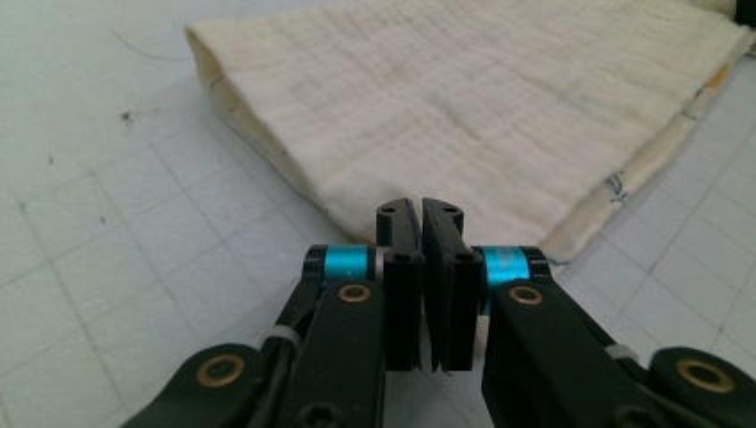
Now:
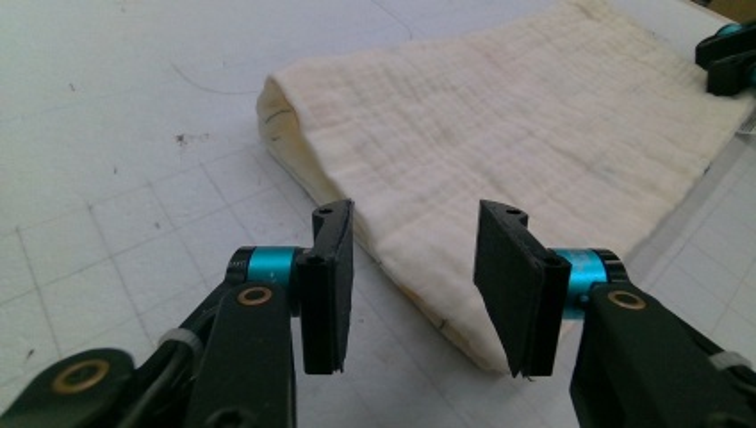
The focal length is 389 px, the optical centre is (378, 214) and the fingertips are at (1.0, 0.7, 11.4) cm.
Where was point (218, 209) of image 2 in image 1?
[172, 195]
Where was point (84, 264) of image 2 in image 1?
[18, 273]
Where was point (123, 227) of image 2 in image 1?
[63, 225]
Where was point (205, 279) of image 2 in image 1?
[161, 277]
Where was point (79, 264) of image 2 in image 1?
[12, 273]
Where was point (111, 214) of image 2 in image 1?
[48, 212]
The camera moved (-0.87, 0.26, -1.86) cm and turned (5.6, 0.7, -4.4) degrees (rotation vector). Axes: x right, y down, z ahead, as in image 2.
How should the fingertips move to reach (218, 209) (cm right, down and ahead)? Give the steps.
Same point in image 1: (172, 195)
Lens distortion: small
With the camera's turn undone = (172, 195) rotated by (-5.6, -0.7, 4.4) degrees = (167, 217)
Shift in x = 167 − 218 = -51 px
Pixels from centre = 167 − 378 = -211 px
Depth = (focal length × move right − pixels from centre × move ahead) ÷ shift = (389 × (-0.87) − (-211) × (-1.86)) ÷ (-51) = (-338.43 − 392.46) ÷ (-51) = -730.89 ÷ (-51) = 14.3 cm
Right of the camera = (x − centre x) × depth ÷ focal length = (218 − 378) × 14.3 ÷ 389 = -5.9 cm
Down from the camera = (y − centre y) × depth ÷ focal length = (209 − 214) × 14.3 ÷ 389 = -0.2 cm
From the fingertips = (right, down, depth) − fingertips = (-5.9, -0.2, 14.3) − (1.0, 0.7, 11.4) = (-6.9, -0.9, 2.9) cm
Between the fingers? no
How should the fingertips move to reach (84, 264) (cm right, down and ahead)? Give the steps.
Same point in image 1: (18, 273)
Lens distortion: small
With the camera's turn undone = (18, 273) rotated by (-5.6, -0.7, 4.4) degrees = (-2, 284)
Shift in x = -2 − 84 = -86 px
Pixels from centre = -2 − 378 = -380 px
Depth = (focal length × move right − pixels from centre × move ahead) ÷ shift = (389 × (-0.87) − (-380) × (-1.86)) ÷ (-86) = (-338.43 − 706.8) ÷ (-86) = -1045.23 ÷ (-86) = 12.2 cm
Right of the camera ≈ -9.4 cm
Down from the camera ≈ 1.6 cm
From the fingertips = (right, down, depth) − fingertips = (-9.4, 1.6, 12.2) − (1.0, 0.7, 11.4) = (-10.4, 0.9, 0.8) cm
Between the fingers? no
